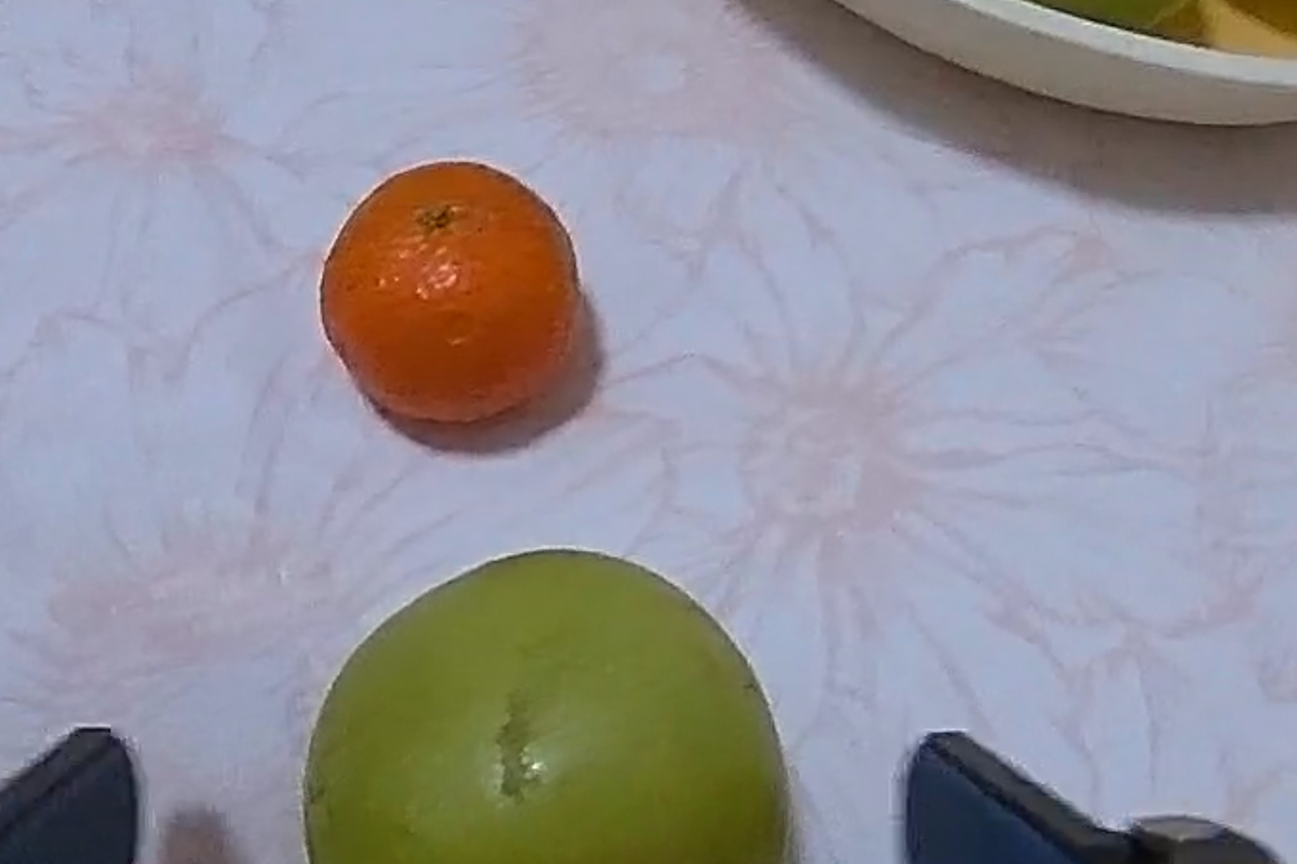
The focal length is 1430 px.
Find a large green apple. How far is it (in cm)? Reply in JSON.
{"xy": [540, 786], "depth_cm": 12.3}
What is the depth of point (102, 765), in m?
0.13
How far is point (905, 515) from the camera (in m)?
0.20
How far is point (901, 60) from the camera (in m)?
0.24
